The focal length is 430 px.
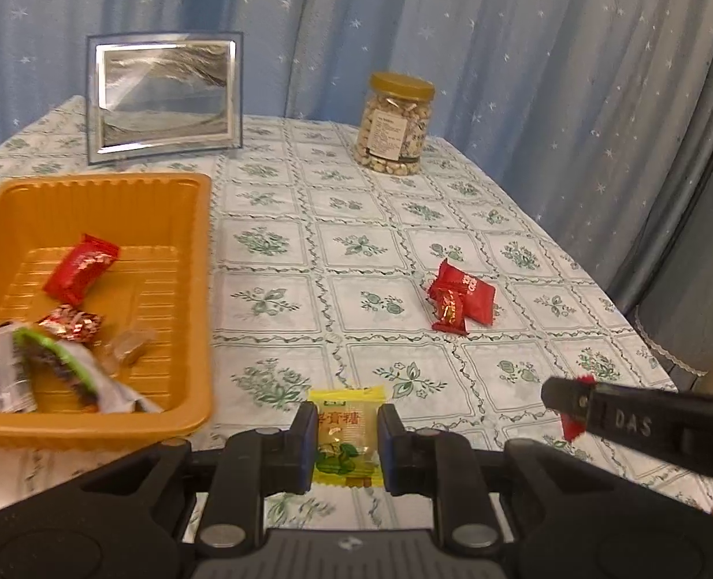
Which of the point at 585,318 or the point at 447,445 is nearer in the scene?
the point at 447,445

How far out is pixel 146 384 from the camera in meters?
0.250

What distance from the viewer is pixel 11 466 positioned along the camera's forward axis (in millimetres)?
175

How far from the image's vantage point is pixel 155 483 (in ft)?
0.234

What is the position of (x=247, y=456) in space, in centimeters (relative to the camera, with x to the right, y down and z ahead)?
(-2.3, 3.6, 8.5)

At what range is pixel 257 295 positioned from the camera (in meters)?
0.345

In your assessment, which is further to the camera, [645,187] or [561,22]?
[645,187]

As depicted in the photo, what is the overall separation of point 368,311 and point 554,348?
179 millimetres

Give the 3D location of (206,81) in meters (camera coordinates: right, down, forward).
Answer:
(-0.197, -0.280, 0.502)

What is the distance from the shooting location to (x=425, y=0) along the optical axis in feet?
2.253

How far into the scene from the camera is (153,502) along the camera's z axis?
0.211ft

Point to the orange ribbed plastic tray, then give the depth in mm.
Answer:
(71, 311), 257 mm

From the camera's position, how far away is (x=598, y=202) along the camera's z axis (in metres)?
1.161

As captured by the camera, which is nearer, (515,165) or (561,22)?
(561,22)

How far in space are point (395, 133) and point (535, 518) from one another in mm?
570

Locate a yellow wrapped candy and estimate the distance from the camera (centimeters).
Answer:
(346, 434), 13.4 centimeters

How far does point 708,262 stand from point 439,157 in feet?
2.947

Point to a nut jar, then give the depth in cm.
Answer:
(393, 122), 56.6 cm

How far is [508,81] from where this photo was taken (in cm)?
87.1

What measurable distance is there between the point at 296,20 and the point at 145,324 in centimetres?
63.0
